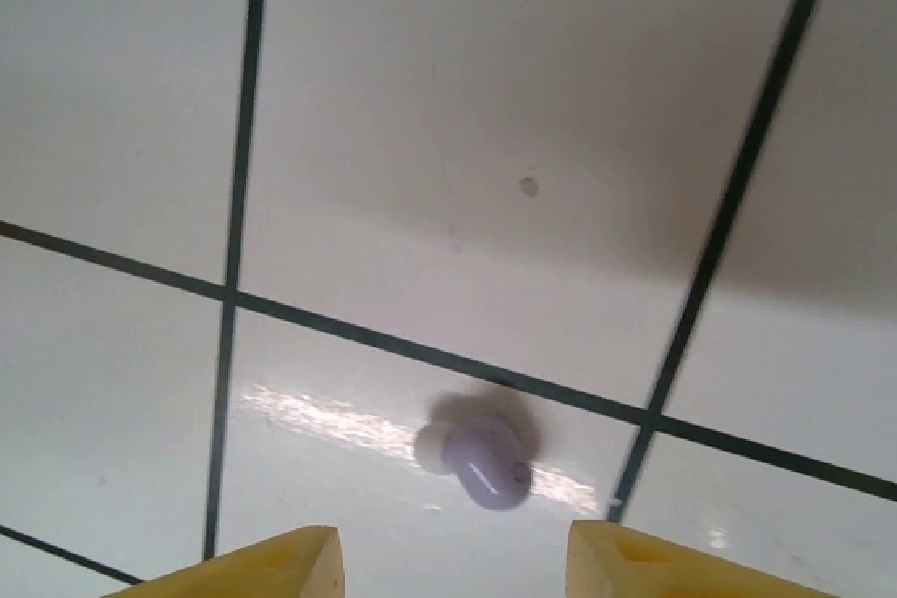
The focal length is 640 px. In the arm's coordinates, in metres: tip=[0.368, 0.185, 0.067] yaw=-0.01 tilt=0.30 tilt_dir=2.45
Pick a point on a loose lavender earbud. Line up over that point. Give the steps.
Loose lavender earbud: pixel (484, 459)
Going straight down, the gripper lands at: (502, 425)
Offset right in the picture ≈ -0.004 m
Offset up in the picture ≈ -0.006 m
Picture right, in the arm's axes = (cos(yaw), sin(yaw)) = (cos(-0.01), sin(-0.01)) = (1.000, -0.010)
Picture up, in the arm's axes = (-sin(yaw), cos(yaw)) = (0.010, 1.000)
Move = offset right * picture right + offset up * picture up = -0.004 * (1.000, -0.010) + (-0.006) * (0.010, 1.000) = (-0.004, -0.006) m
New position = tip + move = (0.368, 0.185) + (-0.004, -0.006) = (0.364, 0.179) m
Distance to move = sqrt((-0.004)^2 + (-0.006)^2) = 0.007 m
Already lined up (within 0.02 m)? 0.007 < 0.02, so yes
